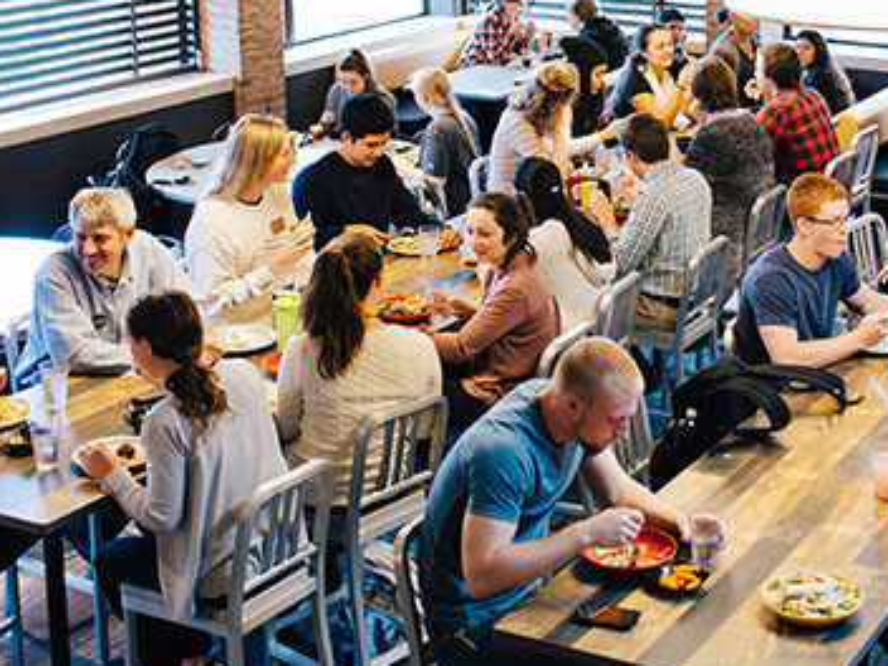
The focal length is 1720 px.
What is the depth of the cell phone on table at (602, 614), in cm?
393.6
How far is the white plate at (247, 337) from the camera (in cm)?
573.8
